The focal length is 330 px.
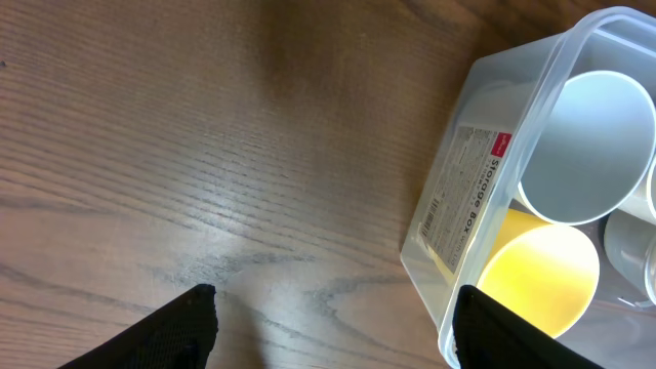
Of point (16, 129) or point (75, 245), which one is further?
point (75, 245)

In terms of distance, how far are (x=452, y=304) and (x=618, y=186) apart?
11.1 centimetres

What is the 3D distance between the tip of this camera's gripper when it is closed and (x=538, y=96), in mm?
129

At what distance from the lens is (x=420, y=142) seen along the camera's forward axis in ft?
0.798

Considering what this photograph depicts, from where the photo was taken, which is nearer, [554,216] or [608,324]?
[554,216]

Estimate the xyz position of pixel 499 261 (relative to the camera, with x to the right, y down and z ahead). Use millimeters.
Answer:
(109, 50, 214)

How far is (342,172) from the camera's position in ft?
0.787

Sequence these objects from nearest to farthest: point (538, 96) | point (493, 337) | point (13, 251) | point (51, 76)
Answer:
point (493, 337) < point (538, 96) < point (51, 76) < point (13, 251)

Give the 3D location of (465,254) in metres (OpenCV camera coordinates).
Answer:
(0.067, 0.035, 0.165)

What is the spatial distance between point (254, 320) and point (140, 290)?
8.6 centimetres

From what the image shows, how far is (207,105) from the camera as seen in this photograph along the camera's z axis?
213mm

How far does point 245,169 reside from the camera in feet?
0.749

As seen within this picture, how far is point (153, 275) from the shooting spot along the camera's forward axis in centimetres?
23.8

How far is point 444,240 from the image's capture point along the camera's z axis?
0.194 m

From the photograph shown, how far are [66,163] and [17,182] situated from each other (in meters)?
0.032

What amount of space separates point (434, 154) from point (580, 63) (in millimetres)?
107

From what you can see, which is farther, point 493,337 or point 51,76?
point 51,76

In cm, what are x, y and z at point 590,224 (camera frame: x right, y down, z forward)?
(22.3, 3.4, 28.2)

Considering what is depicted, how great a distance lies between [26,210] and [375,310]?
25.8 cm

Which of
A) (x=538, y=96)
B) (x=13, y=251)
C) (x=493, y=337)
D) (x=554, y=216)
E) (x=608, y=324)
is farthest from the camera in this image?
(x=608, y=324)

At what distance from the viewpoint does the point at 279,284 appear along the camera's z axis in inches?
10.07

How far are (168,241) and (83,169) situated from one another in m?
0.070

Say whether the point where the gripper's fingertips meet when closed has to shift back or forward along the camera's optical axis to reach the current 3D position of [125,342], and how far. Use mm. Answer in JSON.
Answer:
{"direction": "back", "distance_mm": 32}

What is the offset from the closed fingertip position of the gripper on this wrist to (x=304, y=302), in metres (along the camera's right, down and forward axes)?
(-0.020, 0.060, 0.169)

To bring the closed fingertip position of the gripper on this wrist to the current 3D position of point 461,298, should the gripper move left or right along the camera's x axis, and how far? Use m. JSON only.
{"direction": "right", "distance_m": 0.036}

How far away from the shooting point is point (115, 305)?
23.9 cm

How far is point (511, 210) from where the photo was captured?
188 mm
